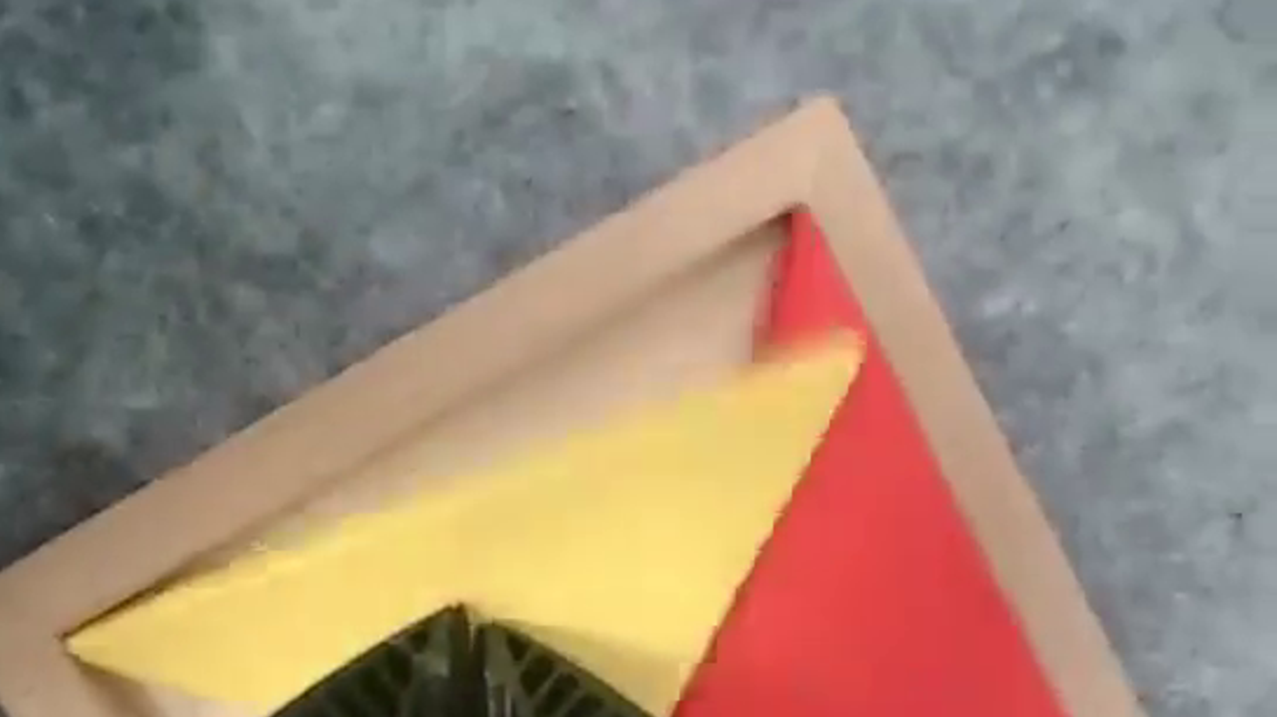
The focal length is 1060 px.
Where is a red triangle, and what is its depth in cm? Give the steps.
Pixel: (870, 673)
Edges: (700, 668), (968, 534)
Span in pixels = sqrt((968 - 700)^2 + (668 - 534)^2) = 300 px
Real span: about 3.8 cm
Depth = focal length * real span / span in pixels = 1060 * 3.8 / 300 = 13.4 cm
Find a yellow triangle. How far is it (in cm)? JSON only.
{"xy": [615, 540], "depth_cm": 13.2}
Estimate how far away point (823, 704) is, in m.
0.135
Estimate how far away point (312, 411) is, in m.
0.124
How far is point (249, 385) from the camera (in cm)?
13.2
